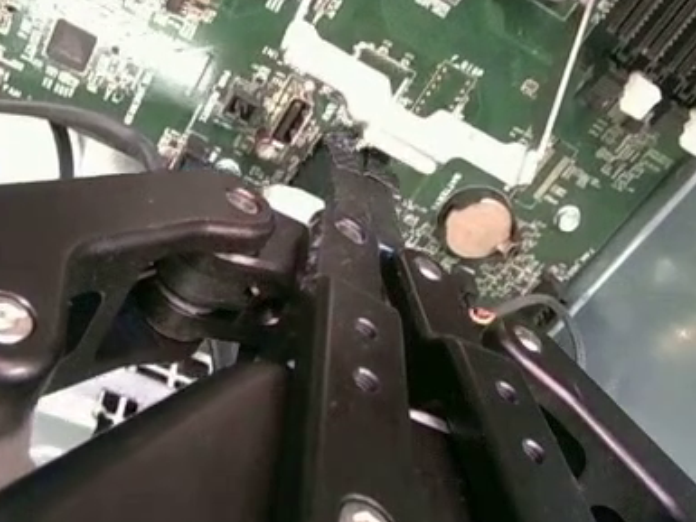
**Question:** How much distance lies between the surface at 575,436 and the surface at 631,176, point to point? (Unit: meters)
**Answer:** I get 0.12 meters.

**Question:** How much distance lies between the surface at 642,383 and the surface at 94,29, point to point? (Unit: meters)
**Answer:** I get 0.19 meters.

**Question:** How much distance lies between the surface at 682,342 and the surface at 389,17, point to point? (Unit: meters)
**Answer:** I get 0.13 meters.

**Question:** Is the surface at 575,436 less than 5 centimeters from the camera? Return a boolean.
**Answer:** False

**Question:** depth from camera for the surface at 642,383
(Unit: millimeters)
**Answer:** Roughly 227 millimeters.

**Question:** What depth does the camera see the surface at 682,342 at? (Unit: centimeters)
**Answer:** About 22 centimeters.

